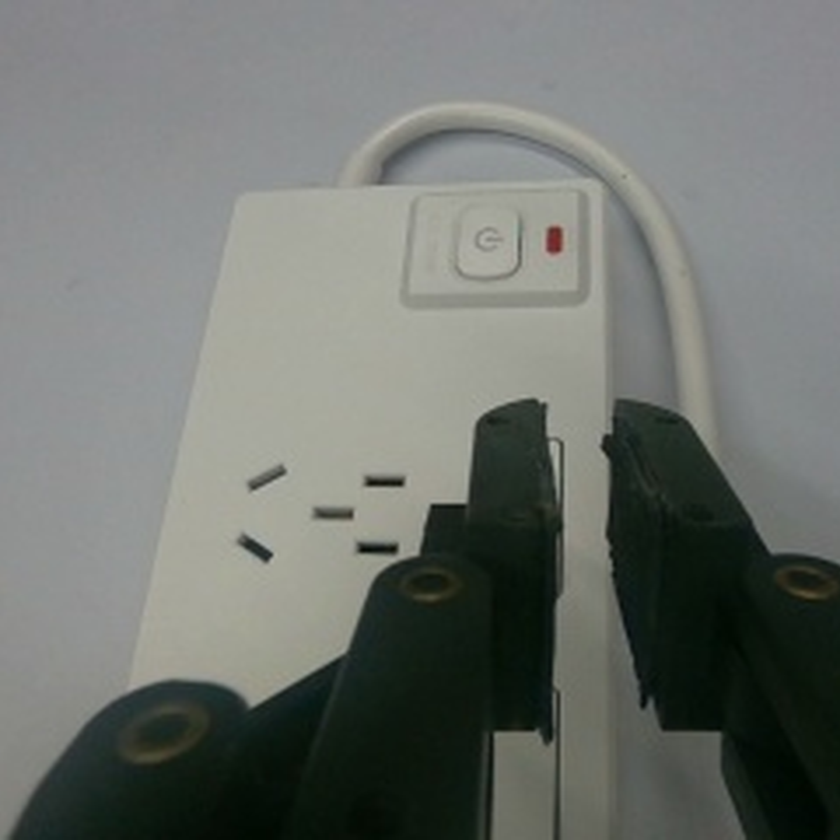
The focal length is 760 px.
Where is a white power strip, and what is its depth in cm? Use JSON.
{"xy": [411, 306], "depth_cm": 15.7}
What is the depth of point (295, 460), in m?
0.15
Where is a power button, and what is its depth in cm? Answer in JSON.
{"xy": [488, 250], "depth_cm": 15.8}
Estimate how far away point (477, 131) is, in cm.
20.2
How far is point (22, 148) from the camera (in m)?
0.22
